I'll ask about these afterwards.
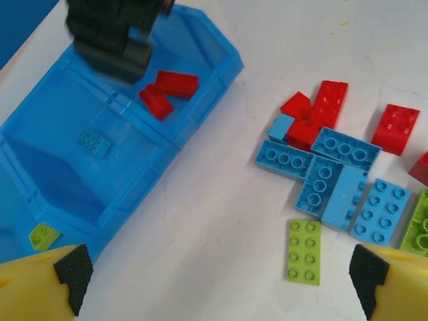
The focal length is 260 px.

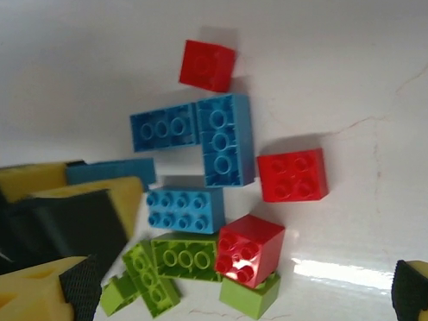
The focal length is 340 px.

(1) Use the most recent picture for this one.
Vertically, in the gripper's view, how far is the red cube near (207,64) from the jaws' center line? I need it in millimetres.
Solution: 21 millimeters up
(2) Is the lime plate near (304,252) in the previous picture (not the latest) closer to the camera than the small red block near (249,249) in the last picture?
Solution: no
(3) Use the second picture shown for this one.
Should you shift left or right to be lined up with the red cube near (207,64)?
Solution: left
